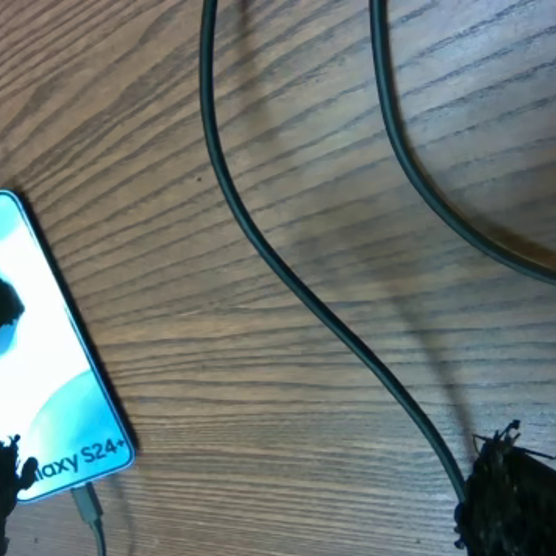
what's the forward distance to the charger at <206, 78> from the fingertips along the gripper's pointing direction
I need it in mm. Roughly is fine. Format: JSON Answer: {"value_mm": 120}
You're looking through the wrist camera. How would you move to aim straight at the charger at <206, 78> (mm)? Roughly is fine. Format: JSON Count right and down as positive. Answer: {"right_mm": -15, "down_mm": -61}
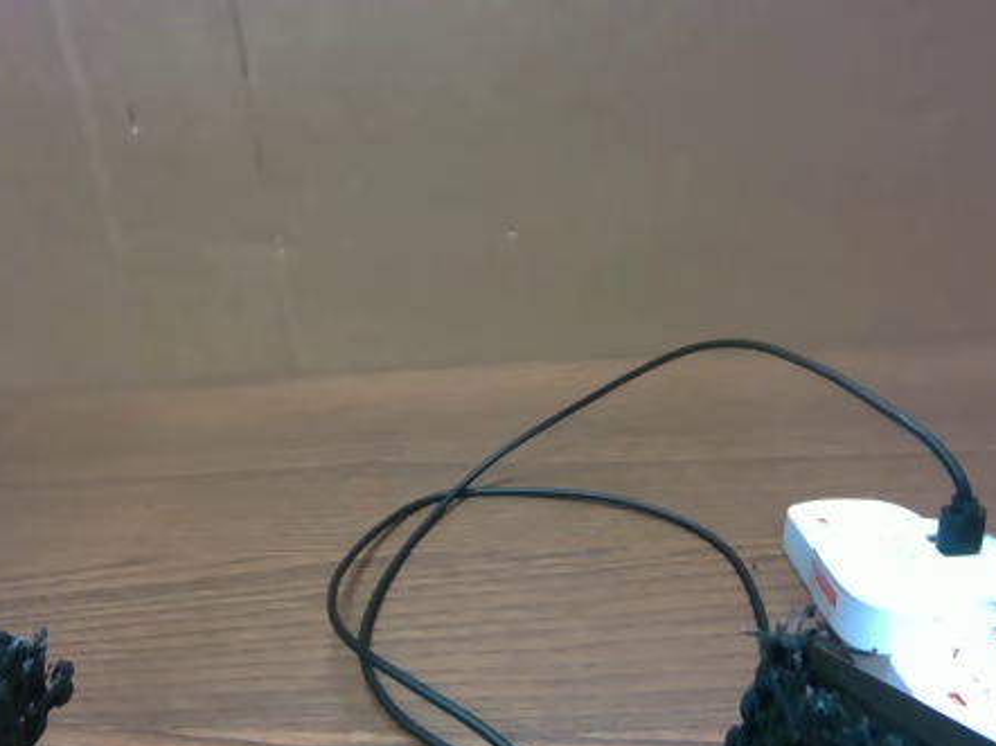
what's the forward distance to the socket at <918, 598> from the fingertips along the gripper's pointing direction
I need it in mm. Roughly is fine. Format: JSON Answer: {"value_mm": 144}
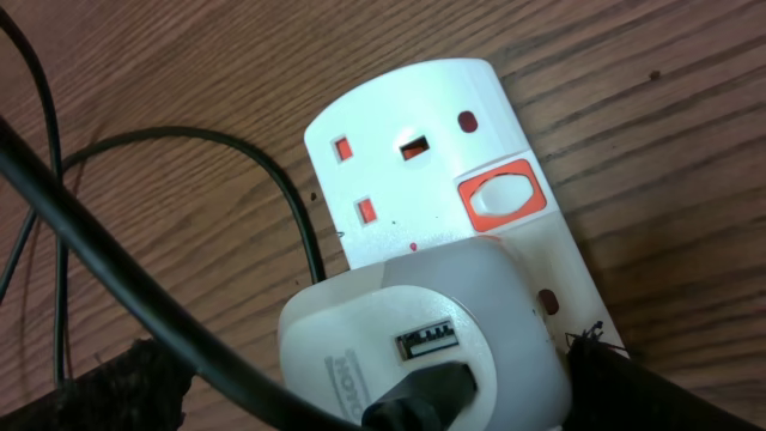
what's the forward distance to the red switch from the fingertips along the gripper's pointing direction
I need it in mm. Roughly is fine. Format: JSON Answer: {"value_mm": 29}
